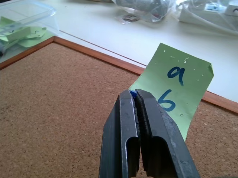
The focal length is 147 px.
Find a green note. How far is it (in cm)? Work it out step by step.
Location: (178, 85)
Endpoints: (140, 76), (199, 102)
Apparent size = √((199 − 140)² + (102 − 76)²) = 64 px
Actual size ≈ 5.5 cm
Distance from the camera = focal length × actual size ÷ apparent size = 147 × 5.5 ÷ 64 = 12.6 cm
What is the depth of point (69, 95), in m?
0.206
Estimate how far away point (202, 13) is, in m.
0.344
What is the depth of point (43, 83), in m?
0.227
